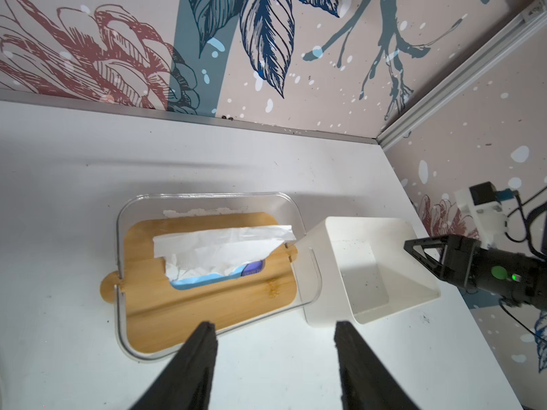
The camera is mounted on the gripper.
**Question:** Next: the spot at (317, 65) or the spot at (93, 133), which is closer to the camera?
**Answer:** spot at (93, 133)

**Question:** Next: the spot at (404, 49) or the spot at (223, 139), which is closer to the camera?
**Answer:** spot at (223, 139)

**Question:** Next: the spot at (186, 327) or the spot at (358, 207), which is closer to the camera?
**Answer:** spot at (186, 327)

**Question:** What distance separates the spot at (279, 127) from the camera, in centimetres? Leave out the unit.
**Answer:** 53.6

